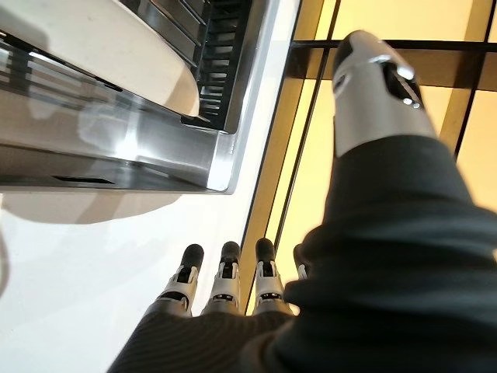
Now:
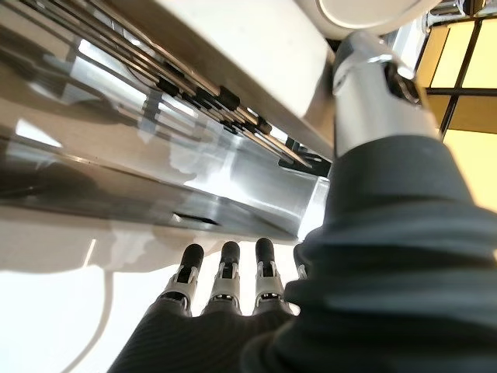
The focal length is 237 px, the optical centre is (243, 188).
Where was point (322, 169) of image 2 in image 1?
[219, 122]
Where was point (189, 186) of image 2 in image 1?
[91, 152]
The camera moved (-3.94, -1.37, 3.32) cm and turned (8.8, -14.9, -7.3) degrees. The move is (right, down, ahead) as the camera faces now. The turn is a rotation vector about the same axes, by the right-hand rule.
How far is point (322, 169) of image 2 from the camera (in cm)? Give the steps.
In image 1: (219, 122)
Lens distortion: small
Without the rotation = (219, 122) rotated by (-8.8, 14.9, 7.3) degrees = (287, 161)
Disparity in x = 287 − 322 = -35 px
Pixels from centre = 287 − 243 = 44 px
Depth = (focal length × move right − pixels from centre × move ahead) / disparity = (237 × (-3.94) − 44 × 3.32) / (-35) = (-933.78 − 146.08) / (-35) = -1079.86 / (-35) = 30.9 cm
